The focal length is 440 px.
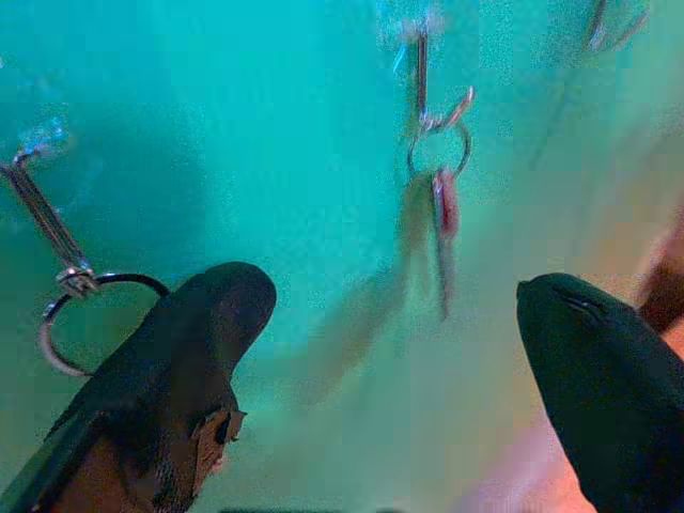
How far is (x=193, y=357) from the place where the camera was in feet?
0.23

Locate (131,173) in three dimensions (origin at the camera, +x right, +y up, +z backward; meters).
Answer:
(-0.039, 0.015, -0.079)

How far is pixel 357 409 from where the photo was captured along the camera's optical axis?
163mm

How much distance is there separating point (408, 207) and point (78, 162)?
0.09 meters

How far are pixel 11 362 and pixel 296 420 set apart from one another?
0.09 meters

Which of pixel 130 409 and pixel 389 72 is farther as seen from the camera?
pixel 389 72

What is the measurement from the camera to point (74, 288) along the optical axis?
0.257 feet

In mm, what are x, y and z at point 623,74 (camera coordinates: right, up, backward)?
(112, 73, -175)

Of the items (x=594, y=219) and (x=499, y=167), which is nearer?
(x=499, y=167)

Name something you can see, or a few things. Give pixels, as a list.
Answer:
- bare metal ring (84, 320)

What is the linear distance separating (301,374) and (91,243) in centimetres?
7.6

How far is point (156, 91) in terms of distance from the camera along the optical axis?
0.08 metres

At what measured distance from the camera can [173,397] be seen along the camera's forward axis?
64mm

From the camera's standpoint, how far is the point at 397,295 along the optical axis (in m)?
0.15

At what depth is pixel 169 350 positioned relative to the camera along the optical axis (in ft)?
0.22

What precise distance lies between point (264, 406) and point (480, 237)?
0.09 m

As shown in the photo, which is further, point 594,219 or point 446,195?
point 594,219

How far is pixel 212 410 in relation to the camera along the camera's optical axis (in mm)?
75
